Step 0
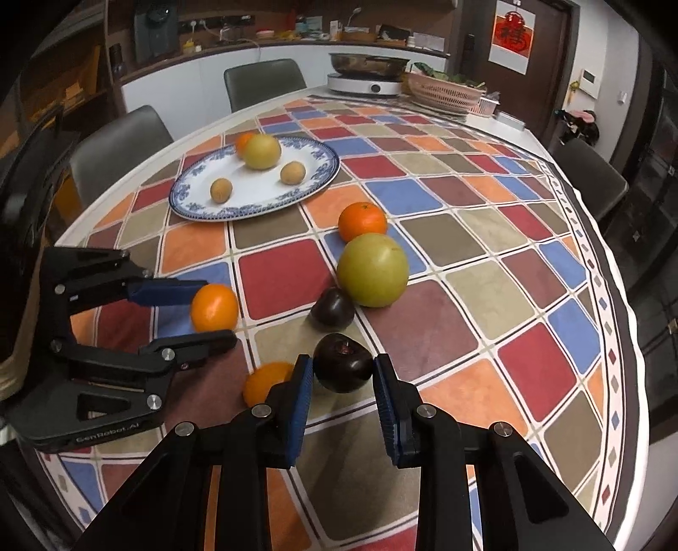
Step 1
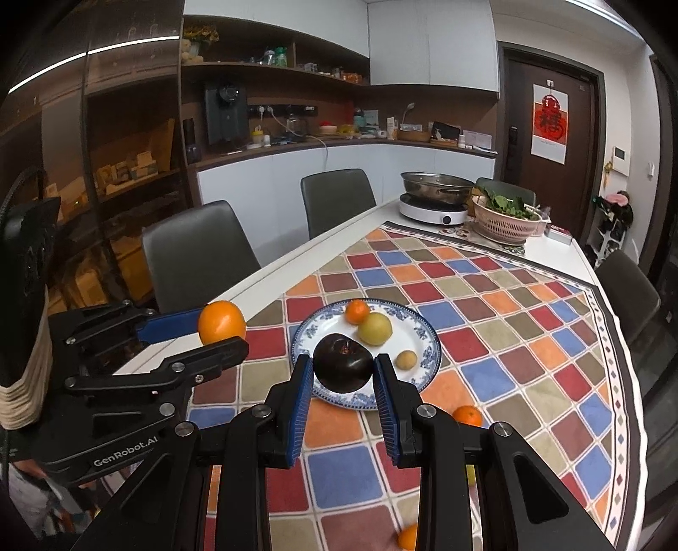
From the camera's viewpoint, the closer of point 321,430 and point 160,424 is point 160,424.
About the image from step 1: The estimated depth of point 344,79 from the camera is 1509 mm.
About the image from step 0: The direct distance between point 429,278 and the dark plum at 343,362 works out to 117 mm.
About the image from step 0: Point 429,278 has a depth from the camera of 200 mm.
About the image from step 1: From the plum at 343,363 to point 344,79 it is 2162 mm.
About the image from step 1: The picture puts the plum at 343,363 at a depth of 110 mm.
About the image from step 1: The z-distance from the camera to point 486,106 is 1432 mm.
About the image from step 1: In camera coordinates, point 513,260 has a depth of 612 mm.
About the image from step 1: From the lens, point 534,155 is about 1539 mm away.
